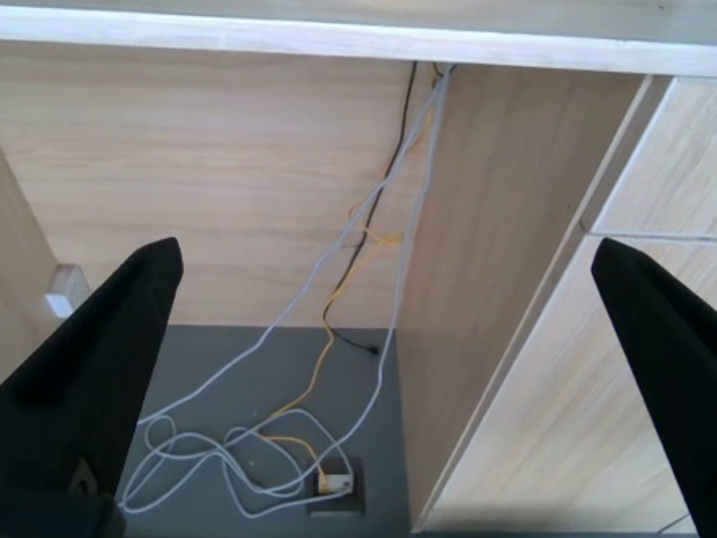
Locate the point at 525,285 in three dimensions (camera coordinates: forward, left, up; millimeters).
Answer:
(507, -157, -16)

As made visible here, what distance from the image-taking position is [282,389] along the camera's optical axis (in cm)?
116.8

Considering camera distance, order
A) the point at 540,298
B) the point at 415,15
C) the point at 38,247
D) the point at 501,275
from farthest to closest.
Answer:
the point at 38,247 → the point at 501,275 → the point at 540,298 → the point at 415,15

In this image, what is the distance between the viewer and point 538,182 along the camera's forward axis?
48.5 cm

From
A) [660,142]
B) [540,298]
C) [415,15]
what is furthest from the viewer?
[540,298]

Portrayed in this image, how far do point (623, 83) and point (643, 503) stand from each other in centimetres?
71.6

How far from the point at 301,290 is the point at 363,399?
269 millimetres

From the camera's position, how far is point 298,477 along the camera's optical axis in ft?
3.455

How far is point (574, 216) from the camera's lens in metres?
0.420

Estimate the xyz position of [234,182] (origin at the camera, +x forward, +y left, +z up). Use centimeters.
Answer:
(96.4, 21.7, 15.1)

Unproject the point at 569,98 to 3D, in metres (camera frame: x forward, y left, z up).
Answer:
(0.430, -0.167, 0.134)

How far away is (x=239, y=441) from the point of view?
109.3cm

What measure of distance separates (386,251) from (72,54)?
0.625 meters

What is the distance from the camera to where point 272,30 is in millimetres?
274

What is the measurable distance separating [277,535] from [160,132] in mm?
757

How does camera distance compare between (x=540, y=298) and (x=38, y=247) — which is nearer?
(x=540, y=298)

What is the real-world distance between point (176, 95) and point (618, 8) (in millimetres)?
698

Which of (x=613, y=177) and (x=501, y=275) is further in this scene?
(x=501, y=275)

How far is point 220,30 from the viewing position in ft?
0.898

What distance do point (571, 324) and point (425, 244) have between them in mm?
483

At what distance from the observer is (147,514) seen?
1.009m

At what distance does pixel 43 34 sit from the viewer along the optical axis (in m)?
0.274

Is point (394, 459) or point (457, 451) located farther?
point (394, 459)
